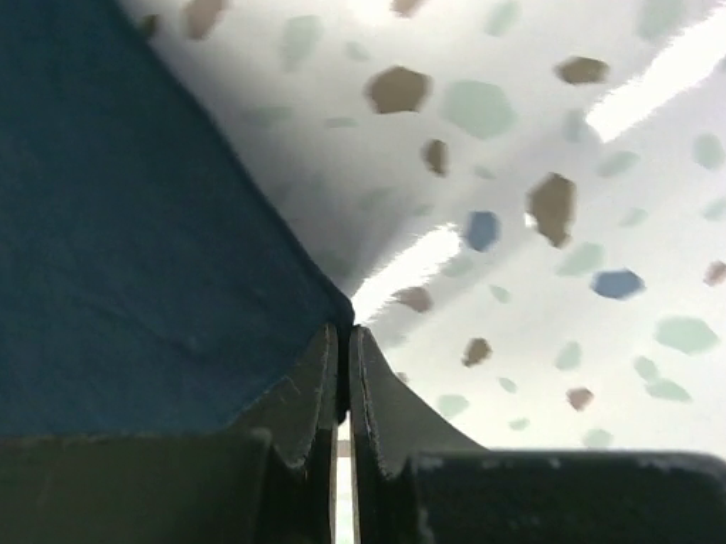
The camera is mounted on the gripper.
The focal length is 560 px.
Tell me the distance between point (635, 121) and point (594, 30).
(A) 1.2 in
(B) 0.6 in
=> A
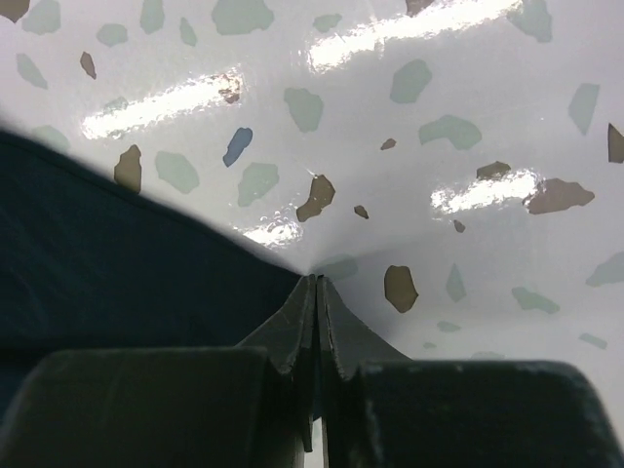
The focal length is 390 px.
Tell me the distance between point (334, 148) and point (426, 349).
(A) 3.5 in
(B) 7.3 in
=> A
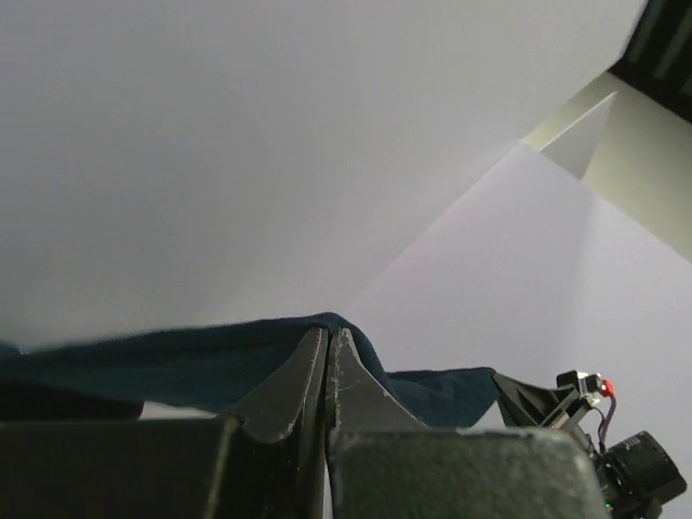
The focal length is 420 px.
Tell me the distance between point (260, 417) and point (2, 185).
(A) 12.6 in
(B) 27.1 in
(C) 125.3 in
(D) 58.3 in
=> A
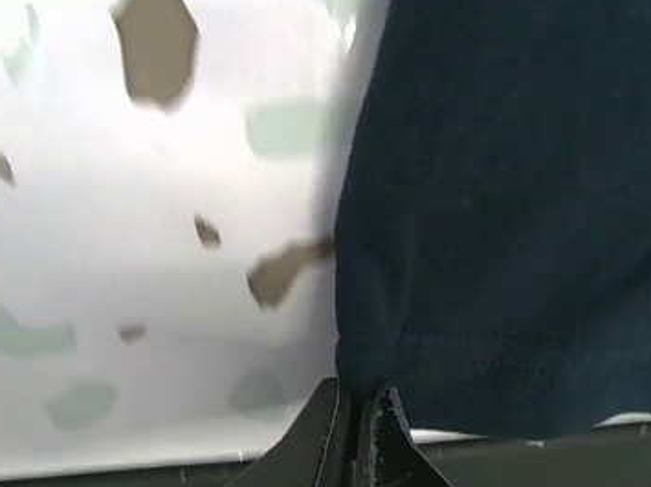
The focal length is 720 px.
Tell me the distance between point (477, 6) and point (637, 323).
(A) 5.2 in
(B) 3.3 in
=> B
